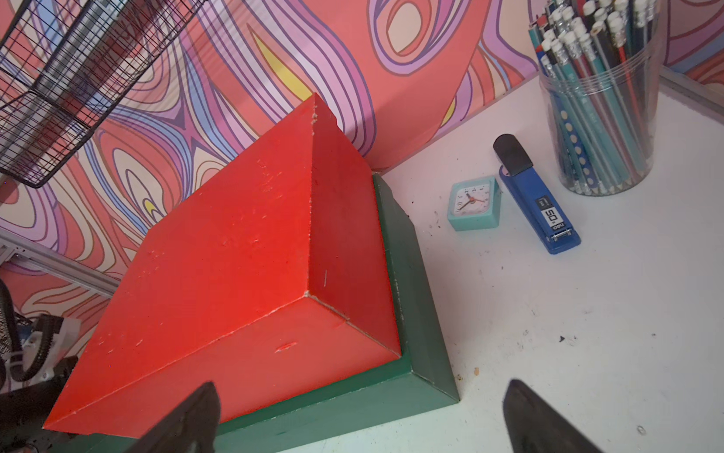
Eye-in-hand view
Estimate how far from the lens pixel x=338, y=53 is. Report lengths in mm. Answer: 483 millimetres
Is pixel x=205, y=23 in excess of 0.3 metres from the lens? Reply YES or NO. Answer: YES
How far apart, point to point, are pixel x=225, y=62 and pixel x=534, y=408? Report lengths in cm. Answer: 56.8 centimetres
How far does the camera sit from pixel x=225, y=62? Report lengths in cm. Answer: 48.3 centimetres
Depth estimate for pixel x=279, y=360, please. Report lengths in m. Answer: 0.222 metres
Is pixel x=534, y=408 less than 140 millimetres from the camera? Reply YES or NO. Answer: YES
